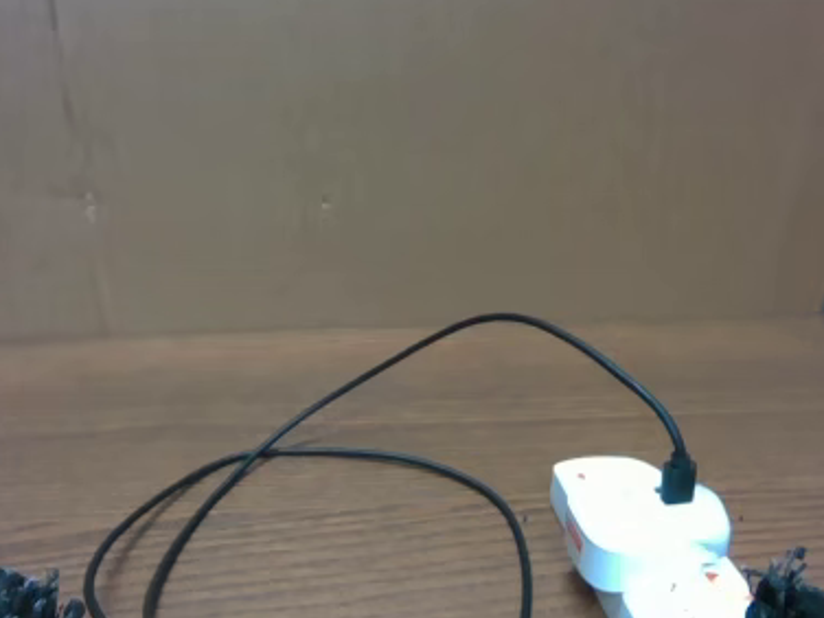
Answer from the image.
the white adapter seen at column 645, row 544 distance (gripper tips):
9 in
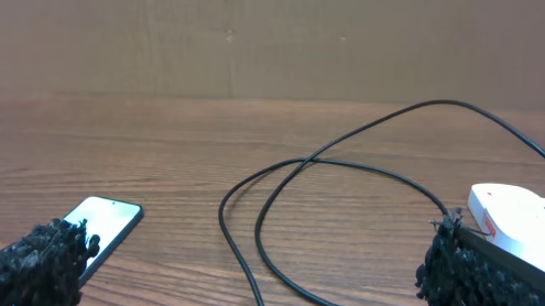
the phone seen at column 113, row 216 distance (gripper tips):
13 in
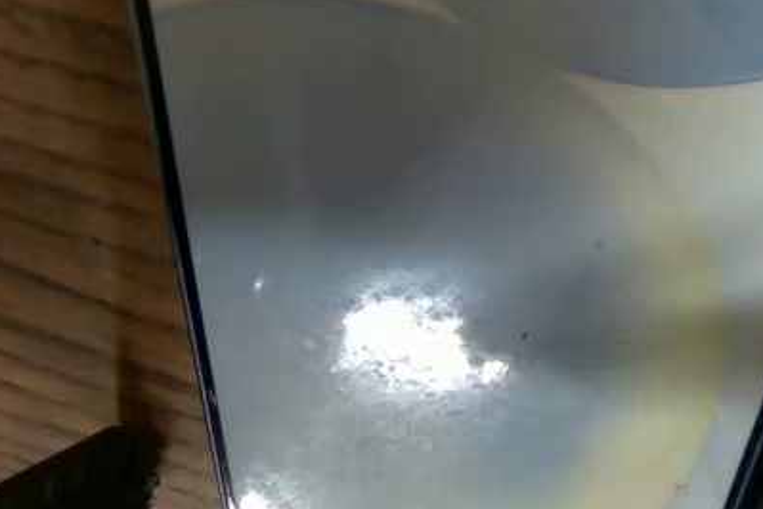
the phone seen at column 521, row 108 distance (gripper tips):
2 in
